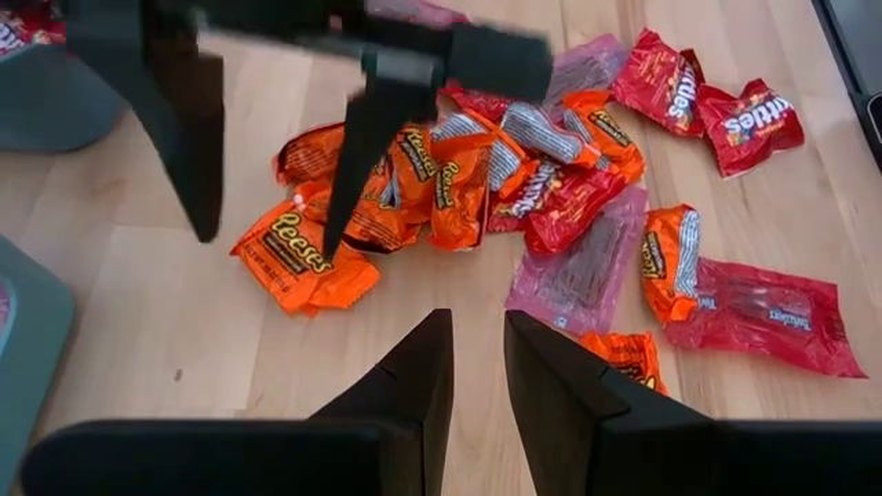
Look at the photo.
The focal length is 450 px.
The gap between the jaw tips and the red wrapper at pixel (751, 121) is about 30.4 centimetres.
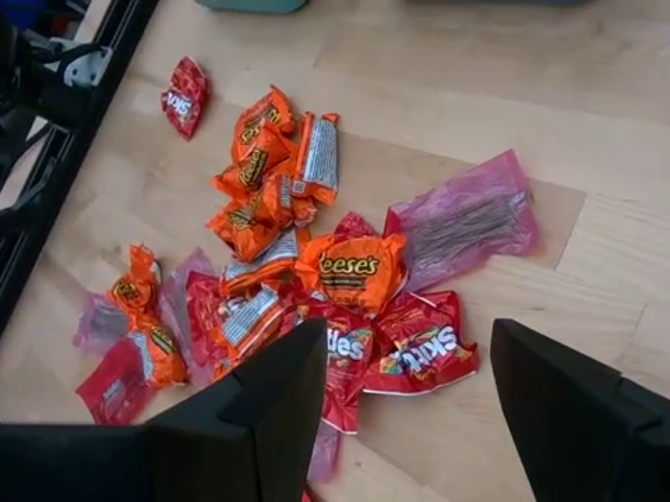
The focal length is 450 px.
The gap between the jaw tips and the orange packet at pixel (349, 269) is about 17.4 centimetres.
